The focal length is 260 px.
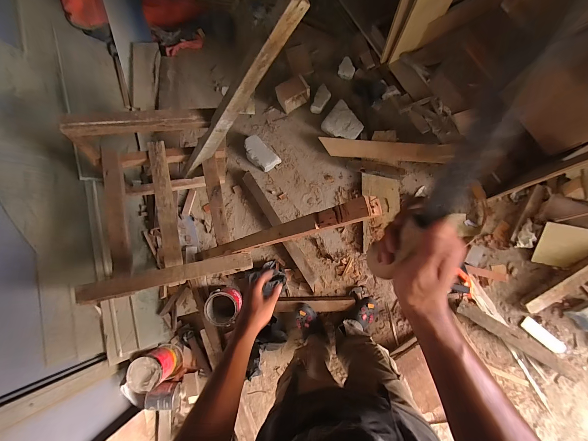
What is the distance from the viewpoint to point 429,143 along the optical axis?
1368mm

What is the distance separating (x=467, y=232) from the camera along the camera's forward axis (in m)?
1.261

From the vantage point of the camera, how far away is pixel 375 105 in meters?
1.480

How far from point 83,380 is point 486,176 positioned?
6.538 feet

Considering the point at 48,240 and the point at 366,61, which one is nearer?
the point at 48,240

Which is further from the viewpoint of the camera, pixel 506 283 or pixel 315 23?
pixel 315 23

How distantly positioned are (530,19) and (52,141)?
7.774 feet

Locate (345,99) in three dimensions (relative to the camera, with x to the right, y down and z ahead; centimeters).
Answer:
(29.0, -68.7, 145.1)

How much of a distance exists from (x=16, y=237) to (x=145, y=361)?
0.720 meters

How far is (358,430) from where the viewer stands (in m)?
0.380

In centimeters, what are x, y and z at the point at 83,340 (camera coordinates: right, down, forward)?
(-87.8, 50.1, 106.7)

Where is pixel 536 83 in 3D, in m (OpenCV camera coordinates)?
(1.196, -0.676, 1.259)

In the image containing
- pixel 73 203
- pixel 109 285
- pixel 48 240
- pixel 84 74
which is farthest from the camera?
pixel 84 74

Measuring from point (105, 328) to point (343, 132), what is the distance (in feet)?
4.899

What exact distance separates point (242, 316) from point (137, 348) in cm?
101.9

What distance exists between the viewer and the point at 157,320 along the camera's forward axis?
4.206ft

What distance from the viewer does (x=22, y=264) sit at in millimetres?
976

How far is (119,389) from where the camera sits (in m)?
1.195

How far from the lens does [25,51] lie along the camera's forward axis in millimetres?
1205

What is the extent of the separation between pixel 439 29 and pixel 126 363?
226.2cm

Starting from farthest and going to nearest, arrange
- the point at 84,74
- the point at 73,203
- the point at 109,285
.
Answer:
the point at 84,74 → the point at 73,203 → the point at 109,285

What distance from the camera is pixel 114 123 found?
2.792 ft

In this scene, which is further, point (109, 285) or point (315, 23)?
point (315, 23)
